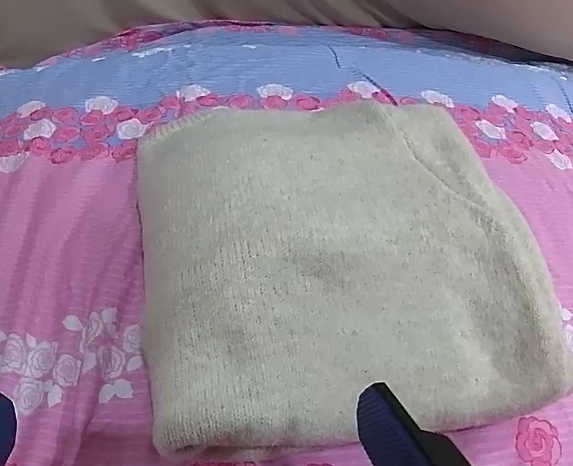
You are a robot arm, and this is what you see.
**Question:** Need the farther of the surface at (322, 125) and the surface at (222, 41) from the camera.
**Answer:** surface at (222, 41)

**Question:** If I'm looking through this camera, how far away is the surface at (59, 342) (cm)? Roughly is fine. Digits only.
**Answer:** 24

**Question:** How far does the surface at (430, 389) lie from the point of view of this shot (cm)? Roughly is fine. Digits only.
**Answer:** 20

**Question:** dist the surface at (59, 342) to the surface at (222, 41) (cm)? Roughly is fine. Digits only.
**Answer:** 50

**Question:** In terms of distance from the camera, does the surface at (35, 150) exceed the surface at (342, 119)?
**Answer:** Yes

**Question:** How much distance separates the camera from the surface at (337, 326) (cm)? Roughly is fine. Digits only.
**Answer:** 20

